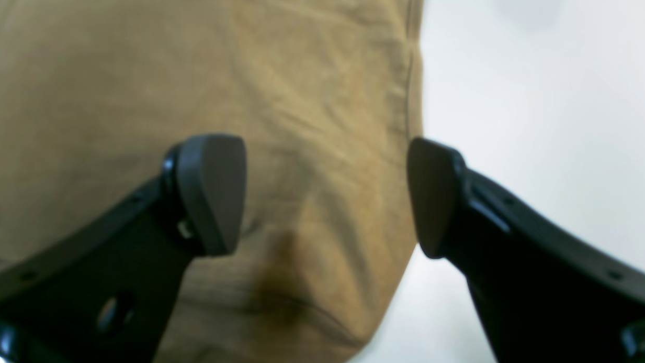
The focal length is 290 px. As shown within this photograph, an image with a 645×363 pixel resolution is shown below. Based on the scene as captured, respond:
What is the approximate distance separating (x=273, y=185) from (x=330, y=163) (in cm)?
3.4

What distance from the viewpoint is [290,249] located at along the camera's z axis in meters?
0.151

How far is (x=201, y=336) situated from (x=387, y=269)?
10.0 centimetres

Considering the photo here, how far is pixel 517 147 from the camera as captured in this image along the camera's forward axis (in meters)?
0.198

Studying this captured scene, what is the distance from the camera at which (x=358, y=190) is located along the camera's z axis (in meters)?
0.163

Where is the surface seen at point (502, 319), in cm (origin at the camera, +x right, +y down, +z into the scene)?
(4.1, 3.1, 6.4)

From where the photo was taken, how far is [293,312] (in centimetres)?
14.5

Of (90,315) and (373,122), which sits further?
(373,122)

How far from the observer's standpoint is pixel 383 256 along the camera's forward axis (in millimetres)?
160

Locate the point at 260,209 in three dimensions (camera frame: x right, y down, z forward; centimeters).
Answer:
(-3.3, 1.5, 15.4)

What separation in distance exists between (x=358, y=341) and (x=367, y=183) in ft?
0.274

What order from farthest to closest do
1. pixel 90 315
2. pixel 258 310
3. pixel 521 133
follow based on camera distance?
pixel 521 133 > pixel 258 310 > pixel 90 315

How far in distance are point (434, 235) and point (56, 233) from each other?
16.8 centimetres

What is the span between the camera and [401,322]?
0.156 meters

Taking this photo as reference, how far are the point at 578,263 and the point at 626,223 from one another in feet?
0.821

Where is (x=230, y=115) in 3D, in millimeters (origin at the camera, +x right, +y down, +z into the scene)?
(-51, -37, 161)

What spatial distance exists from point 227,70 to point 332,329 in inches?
6.02

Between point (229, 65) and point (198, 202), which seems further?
point (229, 65)

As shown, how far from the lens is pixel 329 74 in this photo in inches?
6.96

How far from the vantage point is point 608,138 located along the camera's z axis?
22.5cm

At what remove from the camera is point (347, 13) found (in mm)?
186

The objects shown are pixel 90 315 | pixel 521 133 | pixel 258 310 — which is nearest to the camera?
pixel 90 315
